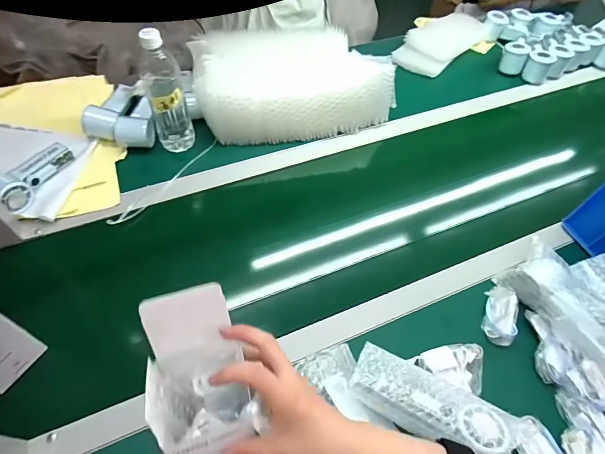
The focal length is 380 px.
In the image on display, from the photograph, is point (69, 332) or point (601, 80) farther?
point (601, 80)

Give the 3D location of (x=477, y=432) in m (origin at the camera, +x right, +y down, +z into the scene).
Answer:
(0.199, 0.234, 0.433)

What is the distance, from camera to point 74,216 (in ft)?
2.08

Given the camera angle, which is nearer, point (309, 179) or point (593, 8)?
point (309, 179)

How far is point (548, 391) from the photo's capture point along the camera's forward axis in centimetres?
52.3

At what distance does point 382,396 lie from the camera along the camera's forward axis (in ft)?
1.44

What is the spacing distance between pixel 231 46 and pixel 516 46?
27.42 inches

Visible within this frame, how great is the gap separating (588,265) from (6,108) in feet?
3.45

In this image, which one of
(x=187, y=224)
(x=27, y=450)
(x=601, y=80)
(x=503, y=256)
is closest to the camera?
(x=27, y=450)

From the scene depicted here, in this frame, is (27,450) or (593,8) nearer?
(27,450)

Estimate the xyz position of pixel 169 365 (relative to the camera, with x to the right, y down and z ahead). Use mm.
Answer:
(-116, 120, 331)

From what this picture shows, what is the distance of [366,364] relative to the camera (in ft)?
1.49

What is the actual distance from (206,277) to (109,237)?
25.5 cm

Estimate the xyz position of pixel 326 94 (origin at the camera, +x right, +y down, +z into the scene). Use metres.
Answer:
(0.044, -0.247, 0.709)

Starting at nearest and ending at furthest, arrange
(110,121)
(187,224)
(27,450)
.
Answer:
1. (27,450)
2. (110,121)
3. (187,224)

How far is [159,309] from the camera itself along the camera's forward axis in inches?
12.53

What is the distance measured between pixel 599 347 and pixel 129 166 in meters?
0.80

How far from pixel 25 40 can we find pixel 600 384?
5.724 ft

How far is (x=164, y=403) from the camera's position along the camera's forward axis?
0.30 meters

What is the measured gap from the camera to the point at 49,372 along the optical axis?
71.2 cm

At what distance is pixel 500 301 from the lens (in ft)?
1.82

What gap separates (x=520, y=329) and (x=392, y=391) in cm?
25.2

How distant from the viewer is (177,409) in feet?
1.06
